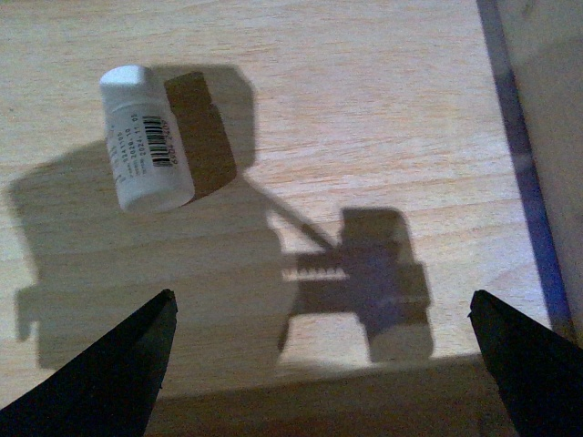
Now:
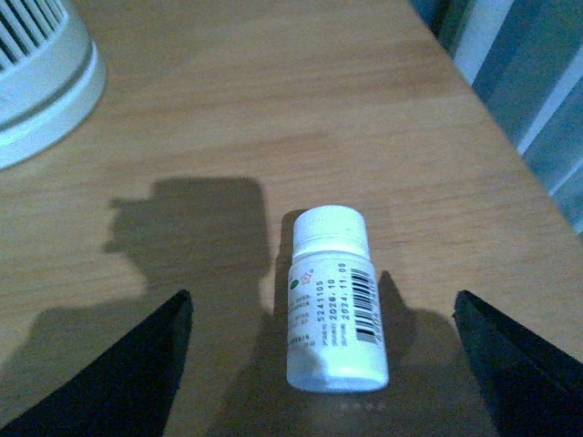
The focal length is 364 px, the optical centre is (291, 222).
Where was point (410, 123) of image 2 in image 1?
out of view
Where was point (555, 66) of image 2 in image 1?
out of view
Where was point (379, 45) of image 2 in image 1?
out of view
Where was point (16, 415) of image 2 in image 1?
on the gripper
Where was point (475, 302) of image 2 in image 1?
on the gripper
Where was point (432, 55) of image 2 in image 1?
out of view
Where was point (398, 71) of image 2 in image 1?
out of view
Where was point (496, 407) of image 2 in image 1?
on the gripper
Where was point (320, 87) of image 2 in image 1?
out of view
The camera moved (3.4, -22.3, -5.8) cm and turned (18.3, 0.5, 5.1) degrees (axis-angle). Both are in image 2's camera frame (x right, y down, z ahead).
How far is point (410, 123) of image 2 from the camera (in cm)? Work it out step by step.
In image 1: out of view, so can't triangulate
Depth ≈ 19.1 cm
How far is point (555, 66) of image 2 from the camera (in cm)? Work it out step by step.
In image 1: out of view, so can't triangulate
Depth ≈ 33.2 cm
